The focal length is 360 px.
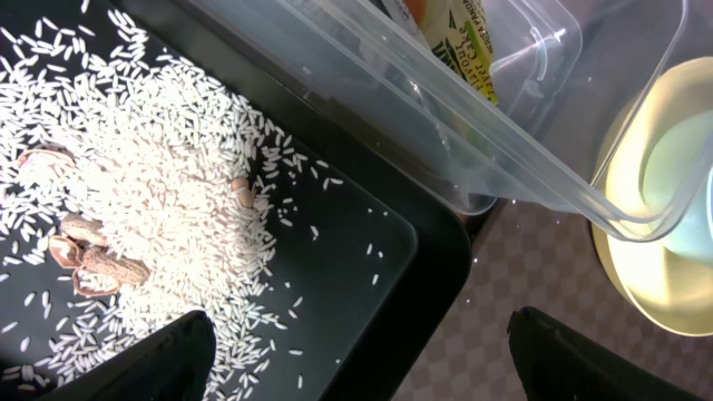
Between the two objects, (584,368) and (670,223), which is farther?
(670,223)

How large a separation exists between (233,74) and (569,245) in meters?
0.227

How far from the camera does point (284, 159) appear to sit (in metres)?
0.187

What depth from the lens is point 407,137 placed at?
18.4 centimetres

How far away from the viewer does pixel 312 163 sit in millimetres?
191

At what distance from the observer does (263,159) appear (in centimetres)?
18.4

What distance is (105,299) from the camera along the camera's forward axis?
16.8cm

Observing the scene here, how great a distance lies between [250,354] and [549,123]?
21.9 cm

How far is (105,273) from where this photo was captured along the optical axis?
0.167 metres

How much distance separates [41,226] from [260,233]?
0.311ft

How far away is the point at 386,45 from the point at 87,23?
14.9 cm

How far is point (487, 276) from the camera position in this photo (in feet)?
0.728

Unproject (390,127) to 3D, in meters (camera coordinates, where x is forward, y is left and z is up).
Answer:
(0.183, -0.016, 0.037)

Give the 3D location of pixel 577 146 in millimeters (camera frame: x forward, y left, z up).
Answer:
(233, -142, 36)

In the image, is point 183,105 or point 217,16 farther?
point 183,105

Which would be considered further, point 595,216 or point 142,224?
point 142,224

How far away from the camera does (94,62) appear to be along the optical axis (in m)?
0.162

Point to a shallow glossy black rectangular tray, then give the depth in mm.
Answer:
(368, 256), 202 mm
